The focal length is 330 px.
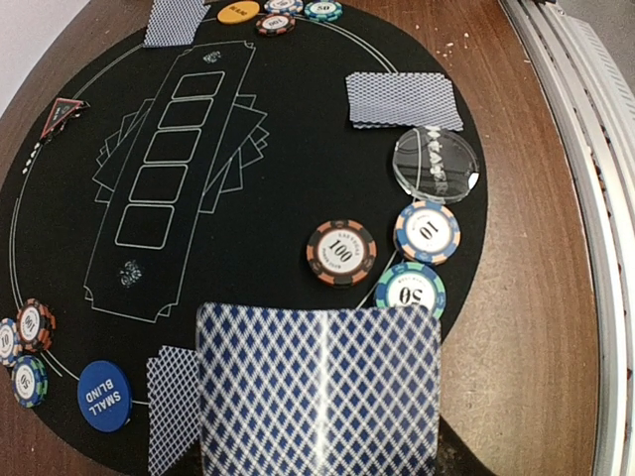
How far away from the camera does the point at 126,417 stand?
0.548 ft

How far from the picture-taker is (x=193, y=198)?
222mm

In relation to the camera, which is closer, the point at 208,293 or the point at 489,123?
the point at 208,293

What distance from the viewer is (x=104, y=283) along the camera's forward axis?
203 millimetres

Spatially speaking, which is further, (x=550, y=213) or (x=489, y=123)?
(x=489, y=123)

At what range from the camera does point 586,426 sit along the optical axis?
0.15 metres

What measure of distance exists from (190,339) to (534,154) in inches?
11.14

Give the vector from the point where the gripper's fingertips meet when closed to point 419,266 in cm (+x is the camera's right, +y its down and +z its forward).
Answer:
(5.2, -4.3, 9.2)

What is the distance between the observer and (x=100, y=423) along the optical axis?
165 mm

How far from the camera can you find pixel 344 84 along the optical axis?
25.1 centimetres

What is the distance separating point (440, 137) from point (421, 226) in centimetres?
7.7

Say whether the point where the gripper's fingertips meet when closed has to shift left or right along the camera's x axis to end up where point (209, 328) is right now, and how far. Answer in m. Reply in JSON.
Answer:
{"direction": "left", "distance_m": 0.025}

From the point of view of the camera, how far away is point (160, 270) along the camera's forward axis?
20.4 centimetres

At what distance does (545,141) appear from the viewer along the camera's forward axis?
22.8cm

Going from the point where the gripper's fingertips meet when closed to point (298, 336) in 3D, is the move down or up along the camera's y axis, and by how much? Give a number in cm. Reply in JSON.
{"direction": "up", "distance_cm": 3.5}

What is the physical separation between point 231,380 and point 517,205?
220 mm

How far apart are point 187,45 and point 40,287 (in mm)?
280

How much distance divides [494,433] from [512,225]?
0.444 ft

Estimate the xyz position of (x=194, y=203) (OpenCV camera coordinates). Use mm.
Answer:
(-92, -31, 220)

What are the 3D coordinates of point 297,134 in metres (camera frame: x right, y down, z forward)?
(-0.021, -0.084, 0.235)

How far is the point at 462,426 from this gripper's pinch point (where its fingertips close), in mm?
116

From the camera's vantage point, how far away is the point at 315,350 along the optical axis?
6.7 cm

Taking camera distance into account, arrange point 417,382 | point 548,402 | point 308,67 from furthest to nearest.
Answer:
point 308,67 > point 548,402 > point 417,382

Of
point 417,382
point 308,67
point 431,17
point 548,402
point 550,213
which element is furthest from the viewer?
point 431,17

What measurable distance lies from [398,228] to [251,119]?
0.471 ft

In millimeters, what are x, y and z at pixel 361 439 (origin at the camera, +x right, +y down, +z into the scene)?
(7, 40, 61)
